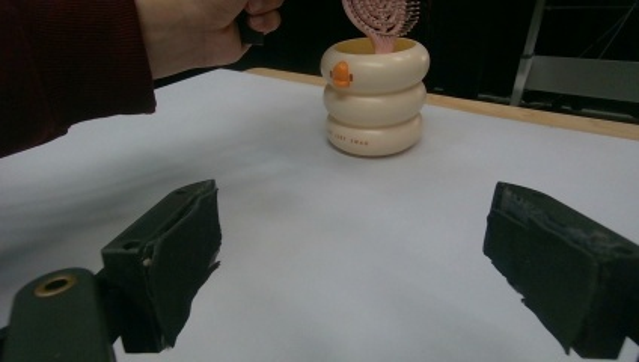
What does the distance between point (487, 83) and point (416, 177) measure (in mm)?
1778

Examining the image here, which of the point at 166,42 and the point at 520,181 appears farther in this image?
the point at 520,181

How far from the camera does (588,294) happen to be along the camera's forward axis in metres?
0.062

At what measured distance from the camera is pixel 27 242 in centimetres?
26.3

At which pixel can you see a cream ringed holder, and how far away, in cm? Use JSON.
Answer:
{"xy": [376, 98], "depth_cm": 29.4}

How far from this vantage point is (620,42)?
4.552 feet

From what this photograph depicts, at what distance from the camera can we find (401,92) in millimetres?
295

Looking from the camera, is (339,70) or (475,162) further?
(475,162)

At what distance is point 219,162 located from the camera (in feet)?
1.144

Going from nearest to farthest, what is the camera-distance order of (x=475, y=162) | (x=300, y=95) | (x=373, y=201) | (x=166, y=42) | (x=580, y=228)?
(x=580, y=228)
(x=166, y=42)
(x=373, y=201)
(x=475, y=162)
(x=300, y=95)

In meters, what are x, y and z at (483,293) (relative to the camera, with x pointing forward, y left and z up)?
(0.192, -0.097, -0.066)

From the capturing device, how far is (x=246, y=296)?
204 millimetres

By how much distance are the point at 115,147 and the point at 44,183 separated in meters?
0.084

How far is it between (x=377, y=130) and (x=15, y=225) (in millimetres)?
331

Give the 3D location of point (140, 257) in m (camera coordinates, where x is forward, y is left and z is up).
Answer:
(0.062, 0.034, -0.014)

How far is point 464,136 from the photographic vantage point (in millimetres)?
353

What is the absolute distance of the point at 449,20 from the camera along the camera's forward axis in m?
1.723

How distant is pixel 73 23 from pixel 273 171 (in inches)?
7.34
